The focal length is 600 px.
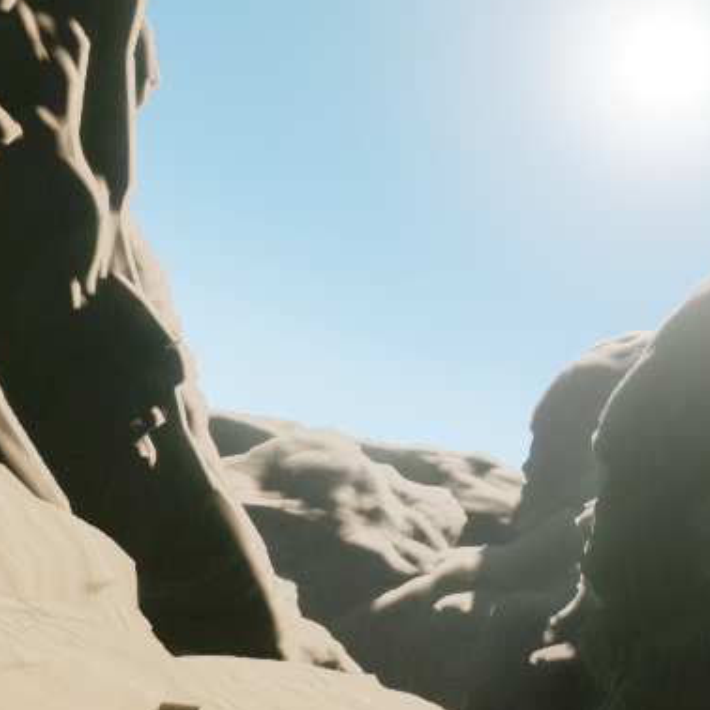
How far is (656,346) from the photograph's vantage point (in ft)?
115

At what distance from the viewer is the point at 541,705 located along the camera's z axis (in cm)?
4035

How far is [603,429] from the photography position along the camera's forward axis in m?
39.0

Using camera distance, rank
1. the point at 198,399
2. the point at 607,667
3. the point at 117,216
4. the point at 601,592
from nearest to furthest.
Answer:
the point at 117,216, the point at 198,399, the point at 607,667, the point at 601,592

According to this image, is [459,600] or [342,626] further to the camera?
[342,626]

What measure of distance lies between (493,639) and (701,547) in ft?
103

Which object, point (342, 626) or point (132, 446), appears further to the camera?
point (342, 626)

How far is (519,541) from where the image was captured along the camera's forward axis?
66.1 metres

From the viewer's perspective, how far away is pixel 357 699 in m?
12.9

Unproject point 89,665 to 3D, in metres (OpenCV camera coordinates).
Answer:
(-1.96, 2.35, 4.67)

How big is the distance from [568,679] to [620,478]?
14577 millimetres

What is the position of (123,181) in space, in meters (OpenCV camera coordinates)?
(-5.56, -4.20, 15.96)

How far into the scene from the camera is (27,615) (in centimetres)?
563

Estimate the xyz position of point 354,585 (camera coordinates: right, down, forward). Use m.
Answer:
(0.23, 29.67, 75.92)

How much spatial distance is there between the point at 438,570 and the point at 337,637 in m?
14.3

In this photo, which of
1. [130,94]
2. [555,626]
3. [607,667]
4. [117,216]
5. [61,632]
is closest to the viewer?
[61,632]

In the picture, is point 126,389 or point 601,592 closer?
point 126,389

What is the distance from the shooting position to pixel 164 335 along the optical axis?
57.8ft

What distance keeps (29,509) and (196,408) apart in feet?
46.4

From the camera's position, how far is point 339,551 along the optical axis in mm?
72283

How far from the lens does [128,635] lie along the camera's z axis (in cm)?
667

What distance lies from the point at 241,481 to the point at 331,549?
13733 mm

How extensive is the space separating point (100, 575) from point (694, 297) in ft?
117
